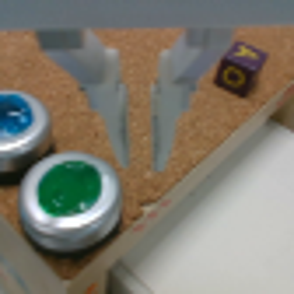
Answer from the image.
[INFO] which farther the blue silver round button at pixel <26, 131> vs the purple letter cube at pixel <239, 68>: The purple letter cube
